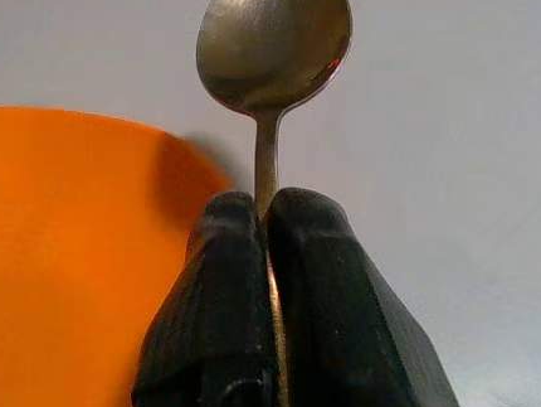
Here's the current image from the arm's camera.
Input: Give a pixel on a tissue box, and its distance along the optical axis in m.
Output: I'd need a view that shows the tissue box, and this one doesn't.
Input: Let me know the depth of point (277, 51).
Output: About 0.123 m.
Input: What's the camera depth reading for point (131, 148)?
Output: 0.156 m, roughly.
